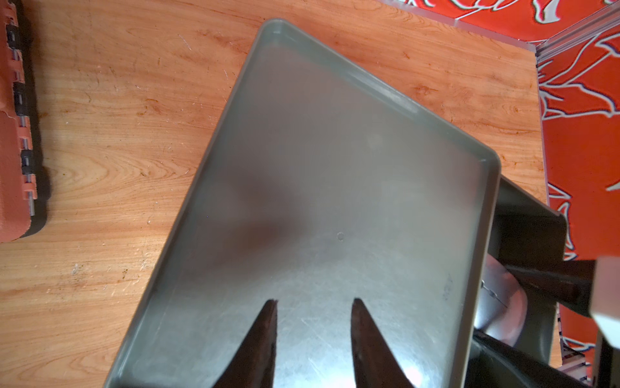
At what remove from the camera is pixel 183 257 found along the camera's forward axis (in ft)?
0.36

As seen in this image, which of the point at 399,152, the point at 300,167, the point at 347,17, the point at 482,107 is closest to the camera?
the point at 300,167

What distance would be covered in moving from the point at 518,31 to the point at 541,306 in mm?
633

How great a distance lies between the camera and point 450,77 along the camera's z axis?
1.511 feet

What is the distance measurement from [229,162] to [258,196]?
24 mm

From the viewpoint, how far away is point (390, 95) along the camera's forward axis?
15.0 cm

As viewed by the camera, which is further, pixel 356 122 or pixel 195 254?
pixel 356 122

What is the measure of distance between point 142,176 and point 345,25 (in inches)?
15.63

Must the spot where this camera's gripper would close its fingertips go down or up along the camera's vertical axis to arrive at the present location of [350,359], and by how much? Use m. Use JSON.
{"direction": "down", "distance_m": 0.047}

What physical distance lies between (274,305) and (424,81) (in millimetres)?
488

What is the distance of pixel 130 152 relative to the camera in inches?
11.01

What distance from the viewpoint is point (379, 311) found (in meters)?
0.14

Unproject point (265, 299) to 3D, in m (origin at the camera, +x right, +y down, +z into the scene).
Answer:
(-0.026, 0.058, 0.120)

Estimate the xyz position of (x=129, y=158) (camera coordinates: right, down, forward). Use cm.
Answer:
(-23.6, -3.5, 27.9)

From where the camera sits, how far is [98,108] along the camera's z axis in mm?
273

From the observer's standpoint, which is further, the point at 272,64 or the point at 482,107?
the point at 482,107

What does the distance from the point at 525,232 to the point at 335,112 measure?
263 mm

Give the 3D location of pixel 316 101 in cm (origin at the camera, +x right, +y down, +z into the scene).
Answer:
(0.2, -5.1, 13.7)

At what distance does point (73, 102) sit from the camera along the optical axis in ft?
0.87

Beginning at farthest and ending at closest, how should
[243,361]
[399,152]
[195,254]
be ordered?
[399,152]
[195,254]
[243,361]

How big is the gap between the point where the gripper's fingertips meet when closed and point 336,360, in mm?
59

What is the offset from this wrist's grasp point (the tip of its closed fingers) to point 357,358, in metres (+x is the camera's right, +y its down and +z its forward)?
(0.017, 0.010, -0.013)

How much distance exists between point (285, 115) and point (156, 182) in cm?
24.7

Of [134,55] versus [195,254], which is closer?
[195,254]

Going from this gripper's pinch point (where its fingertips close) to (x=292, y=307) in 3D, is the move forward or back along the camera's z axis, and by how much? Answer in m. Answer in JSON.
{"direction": "forward", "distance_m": 0.029}

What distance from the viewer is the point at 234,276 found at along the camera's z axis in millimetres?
116

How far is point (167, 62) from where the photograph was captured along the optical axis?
300mm
